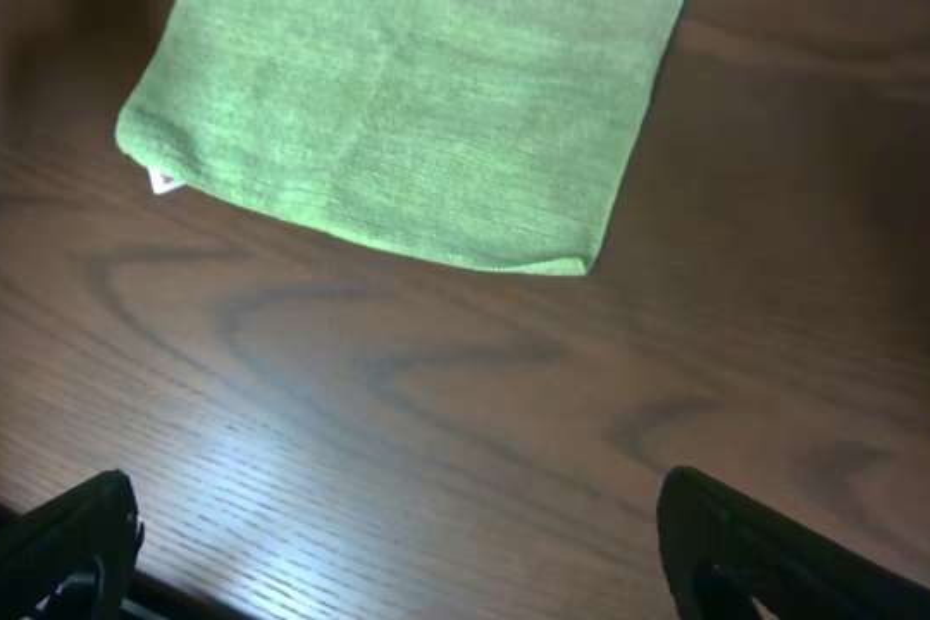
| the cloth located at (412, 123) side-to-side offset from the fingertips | 1 centimetre to the right. |
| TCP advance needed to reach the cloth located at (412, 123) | 27 centimetres. |
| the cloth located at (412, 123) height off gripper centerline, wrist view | 3 centimetres up. |
